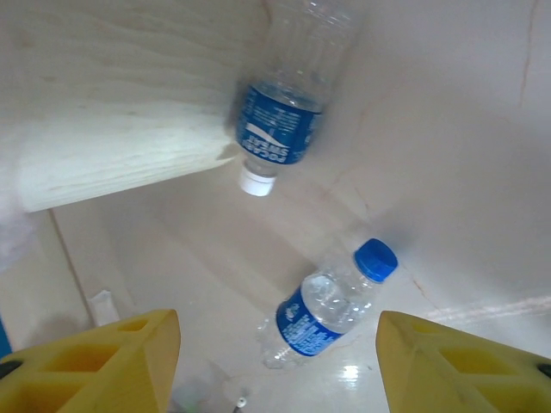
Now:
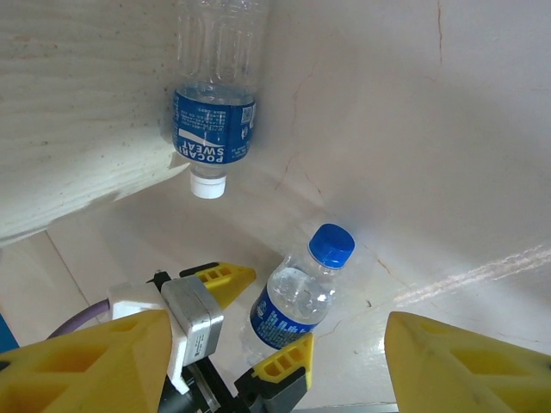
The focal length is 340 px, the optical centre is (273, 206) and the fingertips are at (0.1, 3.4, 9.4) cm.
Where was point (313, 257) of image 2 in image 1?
[357, 267]
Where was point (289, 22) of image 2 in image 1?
[373, 43]
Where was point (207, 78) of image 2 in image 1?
[290, 80]
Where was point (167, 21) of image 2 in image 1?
[251, 20]
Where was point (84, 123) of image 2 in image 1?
[167, 101]
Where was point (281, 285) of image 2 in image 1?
[319, 290]
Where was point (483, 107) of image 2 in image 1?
out of view
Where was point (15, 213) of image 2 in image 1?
[83, 176]
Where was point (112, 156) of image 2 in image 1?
[178, 137]
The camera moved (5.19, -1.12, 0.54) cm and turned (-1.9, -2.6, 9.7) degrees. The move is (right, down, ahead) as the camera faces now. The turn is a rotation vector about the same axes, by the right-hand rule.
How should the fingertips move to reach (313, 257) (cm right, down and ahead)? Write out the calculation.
Match in image 1: (357, 267)
Lens distortion: small
With the camera's turn undone = (357, 267) rotated by (1.9, 2.6, -9.7) degrees = (381, 240)
Disparity in x = 381 - 313 = 68 px
Pixels from centre = 381 - 273 = 108 px
Depth = (focal length * move right - pixels from centre * move ahead) / disparity = (340 * 5.19 - 108 * 0.54) / 68 = (1764.6 - 58.32) / 68 = 1706.28 / 68 = 25.1 cm
Right of the camera = (x - centre x) * depth / focal length = (313 - 273) * 25.1 / 340 = 3.0 cm
Down from the camera = (y - centre y) * depth / focal length = (257 - 206) * 25.1 / 340 = 3.8 cm
Offset = (right, down, depth) - fingertips = (3.0, 3.8, 25.1) - (0.1, 3.4, 9.4) = (2.9, 0.4, 15.7) cm
If I closed now, would that point be between the fingertips? no
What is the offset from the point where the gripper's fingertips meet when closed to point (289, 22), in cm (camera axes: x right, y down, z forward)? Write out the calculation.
Match in image 1: (373, 43)
Lens distortion: small
With the camera's turn undone = (373, 43) rotated by (1.9, 2.6, -9.7) degrees = (361, 10)
Disparity in x = 361 - 289 = 72 px
Pixels from centre = 361 - 273 = 88 px
Depth = (focal length * move right - pixels from centre * move ahead) / disparity = (340 * 5.19 - 88 * 0.54) / 72 = (1764.6 - 47.52) / 72 = 1717.08 / 72 = 23.8 cm
Right of the camera = (x - centre x) * depth / focal length = (289 - 273) * 23.8 / 340 = 1.1 cm
Down from the camera = (y - centre y) * depth / focal length = (22 - 206) * 23.8 / 340 = -12.9 cm
Offset = (right, down, depth) - fingertips = (1.1, -12.9, 23.8) - (0.1, 3.4, 9.4) = (1.0, -16.3, 14.4) cm
If I closed now, would that point be between the fingertips? no
